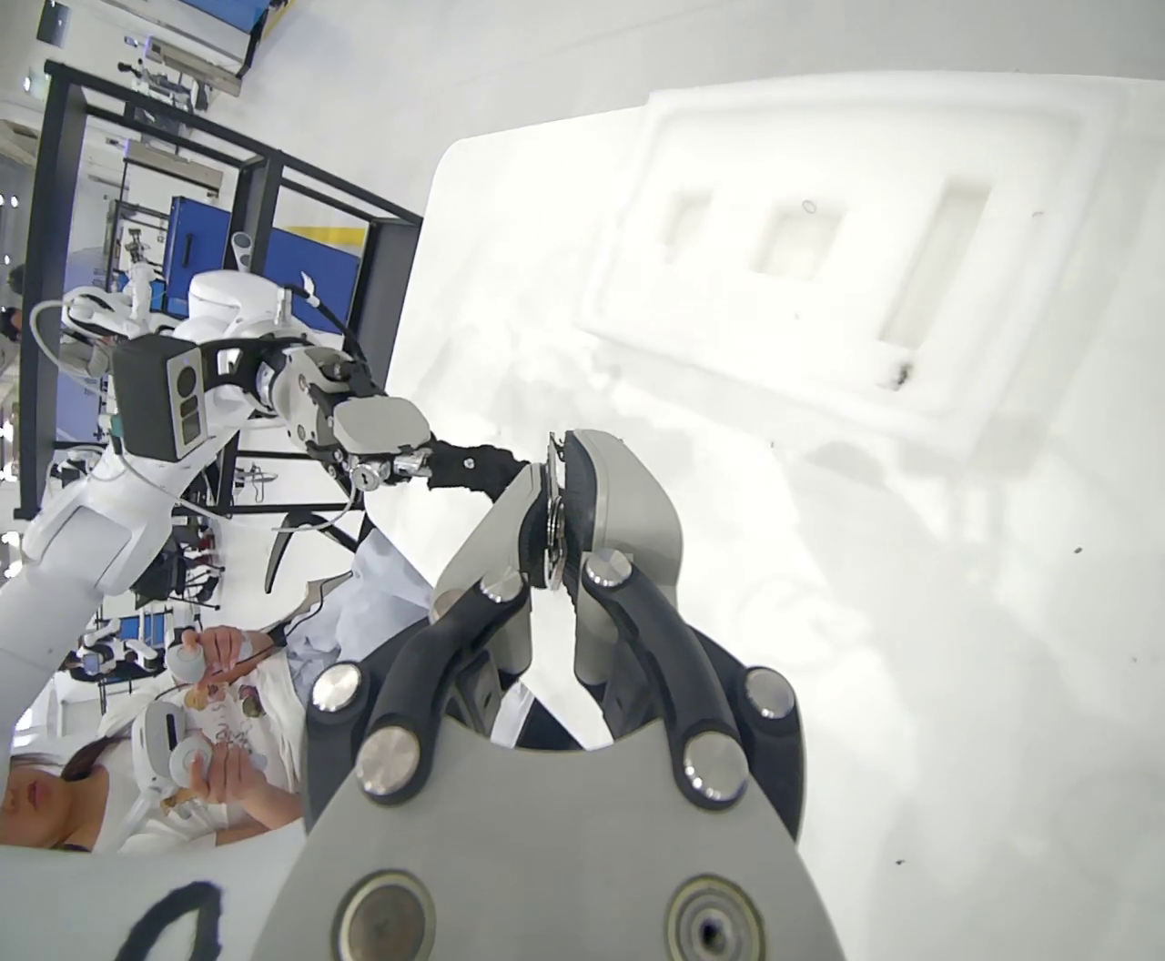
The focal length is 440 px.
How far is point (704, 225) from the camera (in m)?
0.331
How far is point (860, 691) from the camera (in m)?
0.280
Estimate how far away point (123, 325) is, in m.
2.183
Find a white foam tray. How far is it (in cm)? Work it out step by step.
Pixel: (819, 241)
Opposite edges: (787, 396), (895, 74)
Size in the image = √((895 - 787)² + (396 - 74)²) = 340 px
Physical size ≈ 21.3 cm
Depth = focal length · physical size / size in the image = 440 · 21.3 / 340 = 27.6 cm
